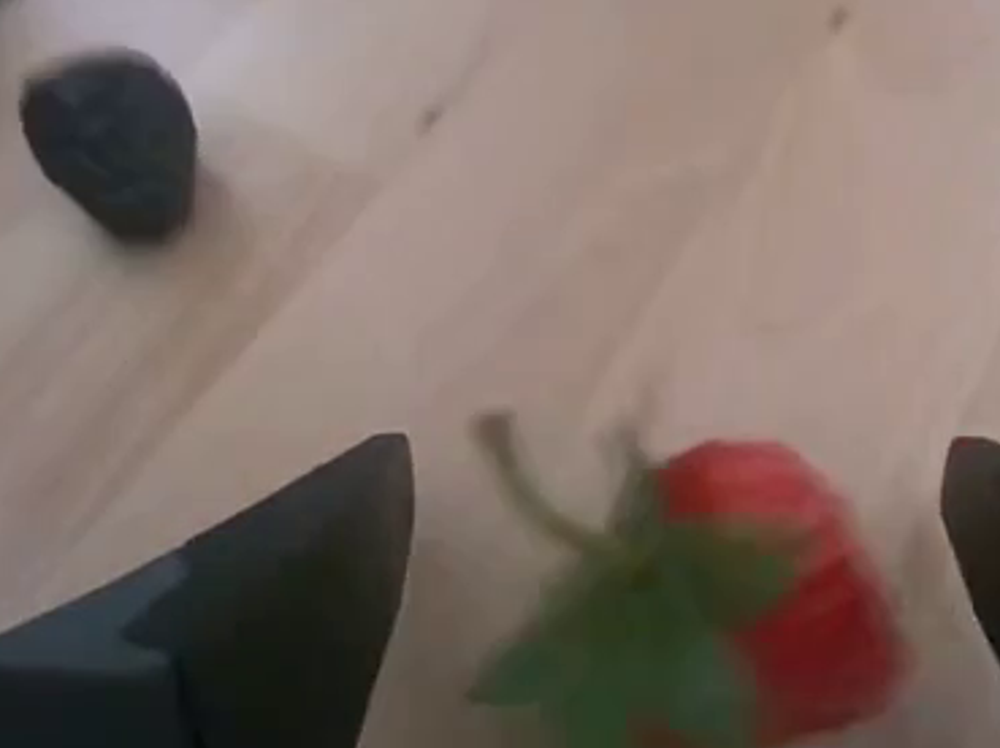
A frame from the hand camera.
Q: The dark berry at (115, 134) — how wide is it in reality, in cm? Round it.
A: Looks like 2 cm.
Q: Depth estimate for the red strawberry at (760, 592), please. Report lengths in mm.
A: Around 89 mm.
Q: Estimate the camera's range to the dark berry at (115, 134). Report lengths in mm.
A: The camera is 124 mm from the dark berry at (115, 134).
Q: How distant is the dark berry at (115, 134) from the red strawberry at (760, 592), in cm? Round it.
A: Estimated: 11 cm.
